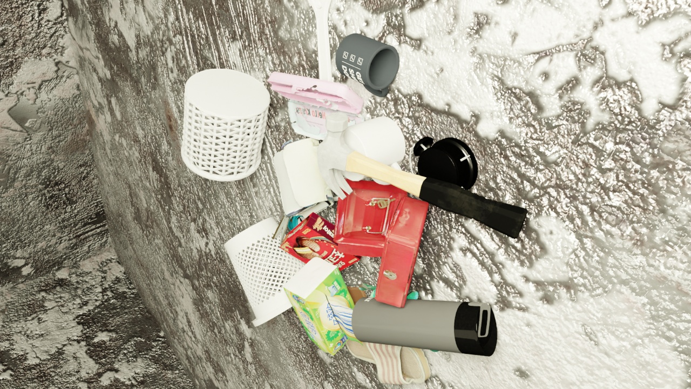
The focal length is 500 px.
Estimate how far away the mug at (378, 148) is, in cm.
84.6
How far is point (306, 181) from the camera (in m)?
0.968
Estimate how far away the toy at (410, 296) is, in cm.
96.6
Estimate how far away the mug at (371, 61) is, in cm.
81.1
